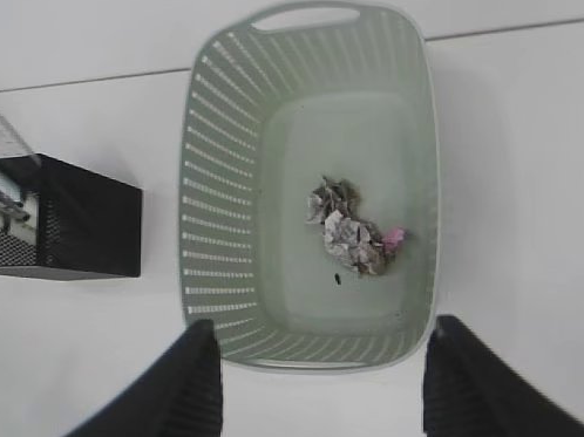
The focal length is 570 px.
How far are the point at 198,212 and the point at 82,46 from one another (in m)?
0.236

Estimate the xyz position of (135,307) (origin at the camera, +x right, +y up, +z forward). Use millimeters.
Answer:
(-122, -70, 460)

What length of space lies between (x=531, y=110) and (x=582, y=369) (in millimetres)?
170

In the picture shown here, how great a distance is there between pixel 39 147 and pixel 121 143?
8.1cm

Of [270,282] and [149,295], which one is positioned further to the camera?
[149,295]

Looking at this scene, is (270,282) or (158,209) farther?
(158,209)

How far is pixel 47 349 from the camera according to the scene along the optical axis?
47.9cm

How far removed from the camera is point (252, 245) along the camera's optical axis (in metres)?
0.424

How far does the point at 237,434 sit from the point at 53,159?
0.226 meters

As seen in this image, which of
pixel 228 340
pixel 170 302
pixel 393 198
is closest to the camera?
pixel 228 340

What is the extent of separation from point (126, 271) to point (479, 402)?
1.289ft

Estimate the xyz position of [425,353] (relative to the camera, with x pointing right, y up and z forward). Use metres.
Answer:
(0.089, -0.090, 0.382)

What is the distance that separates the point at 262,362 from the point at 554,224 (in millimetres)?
206

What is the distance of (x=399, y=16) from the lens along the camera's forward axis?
329 millimetres

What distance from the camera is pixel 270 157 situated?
437 millimetres

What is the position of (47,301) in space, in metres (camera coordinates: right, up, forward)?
(-0.199, -0.068, 0.487)

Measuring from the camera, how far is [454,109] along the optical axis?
399 mm

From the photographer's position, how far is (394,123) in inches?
16.13

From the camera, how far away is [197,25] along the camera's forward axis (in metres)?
0.478

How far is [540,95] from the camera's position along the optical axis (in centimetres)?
38.1

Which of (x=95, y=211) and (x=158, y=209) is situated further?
(x=158, y=209)

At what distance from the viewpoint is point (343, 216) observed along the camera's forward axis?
15.32 inches

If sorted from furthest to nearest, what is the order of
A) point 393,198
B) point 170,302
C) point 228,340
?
point 170,302, point 393,198, point 228,340
